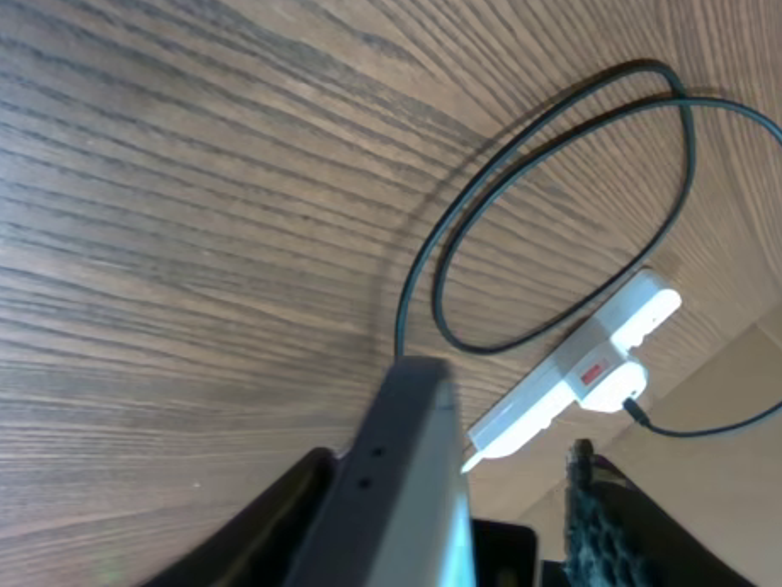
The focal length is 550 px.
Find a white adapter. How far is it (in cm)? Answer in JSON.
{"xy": [592, 373], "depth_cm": 40.4}
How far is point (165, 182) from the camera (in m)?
0.18
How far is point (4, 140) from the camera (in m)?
0.15
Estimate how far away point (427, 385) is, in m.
0.10
